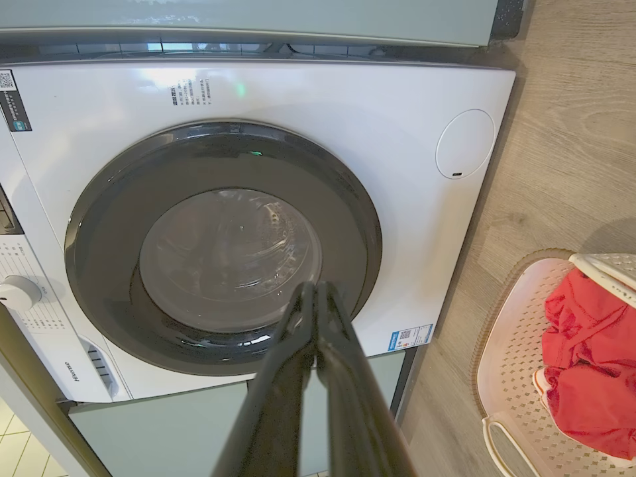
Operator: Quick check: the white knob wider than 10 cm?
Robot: no
